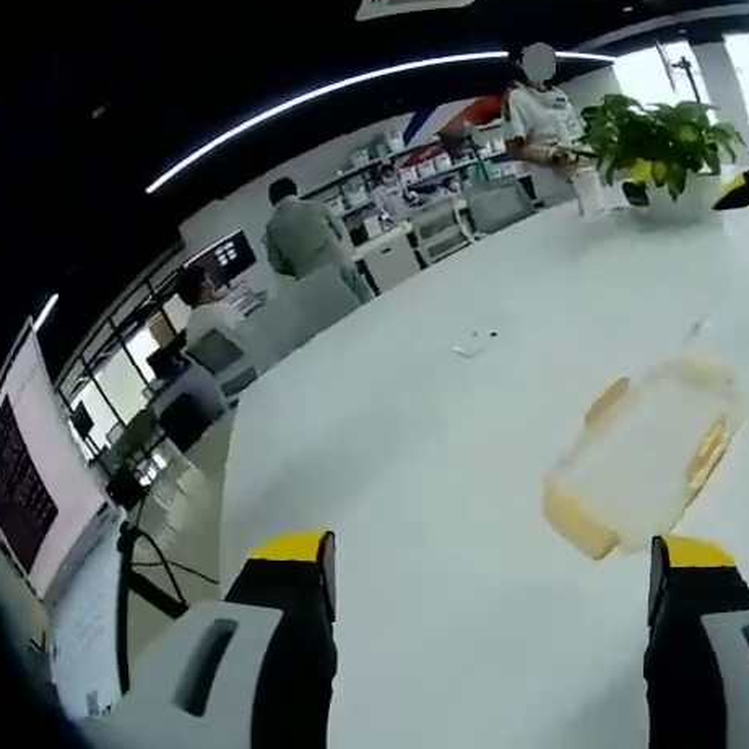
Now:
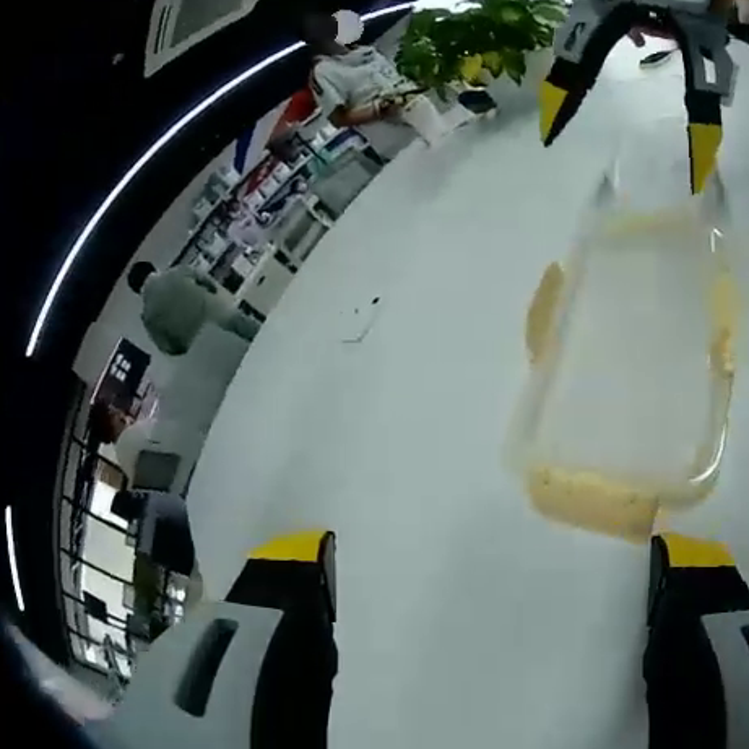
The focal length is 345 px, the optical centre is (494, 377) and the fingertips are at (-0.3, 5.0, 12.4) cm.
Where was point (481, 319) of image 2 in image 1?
[564, 389]
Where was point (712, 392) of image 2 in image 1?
[678, 496]
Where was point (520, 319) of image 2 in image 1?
[587, 403]
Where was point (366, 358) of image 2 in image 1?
[462, 375]
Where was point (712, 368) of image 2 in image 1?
[684, 481]
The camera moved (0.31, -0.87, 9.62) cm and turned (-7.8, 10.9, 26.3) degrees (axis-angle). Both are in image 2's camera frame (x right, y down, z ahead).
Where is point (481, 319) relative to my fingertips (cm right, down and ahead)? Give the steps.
Same point in image 1: (564, 389)
Lens distortion: small
Without the rotation = (564, 389) rotated by (7.8, -10.9, -26.3) degrees = (487, 326)
Disparity in y = 326 - 319 = 7 px, too small to triangulate
Estimated depth ≈ 25.9 cm
Right of the camera = (x - centre x) * depth / focal length = (481 - 494) * 25.9 / 345 = -1.0 cm
Down from the camera = (y - centre y) * depth / focal length = (319 - 377) * 25.9 / 345 = -4.4 cm
Offset = (right, down, depth) - fingertips = (-1.0, -4.4, 25.9) - (-0.3, 5.0, 12.4) = (-0.7, -9.4, 13.5) cm
Is that point where the fingertips would close? no
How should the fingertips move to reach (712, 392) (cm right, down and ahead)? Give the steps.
Same point in image 1: (678, 496)
Lens distortion: too large to triangulate
Estimated depth ≈ 14.2 cm
Right of the camera ≈ 10.5 cm
Down from the camera ≈ 0.7 cm
Offset = (right, down, depth) - fingertips = (10.5, 0.7, 14.2) - (-0.3, 5.0, 12.4) = (10.8, -4.3, 1.8) cm
Is that point where the fingertips would close? no
